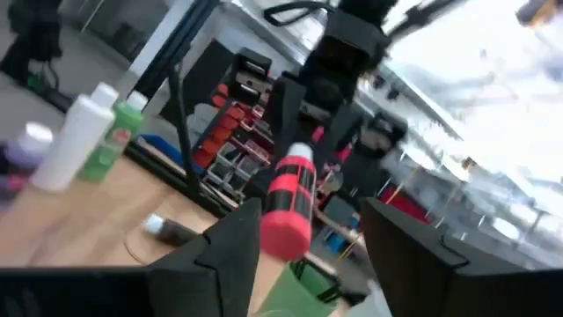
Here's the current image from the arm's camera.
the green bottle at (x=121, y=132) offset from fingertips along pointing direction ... 35.1 cm
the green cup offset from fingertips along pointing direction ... 17.2 cm
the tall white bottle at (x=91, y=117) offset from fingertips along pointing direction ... 27.2 cm
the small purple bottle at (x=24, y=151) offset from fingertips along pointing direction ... 18.8 cm
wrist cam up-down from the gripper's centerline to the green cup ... 22.7 cm down
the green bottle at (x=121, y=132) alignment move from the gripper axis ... 27.3 cm to the left; 6.4 cm down
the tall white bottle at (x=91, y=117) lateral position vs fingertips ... 26.3 cm to the left
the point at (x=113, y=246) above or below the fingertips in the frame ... below
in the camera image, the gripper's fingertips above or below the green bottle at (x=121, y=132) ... below
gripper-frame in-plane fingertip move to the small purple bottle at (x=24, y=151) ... 28.5 cm to the left; 4.0 cm down
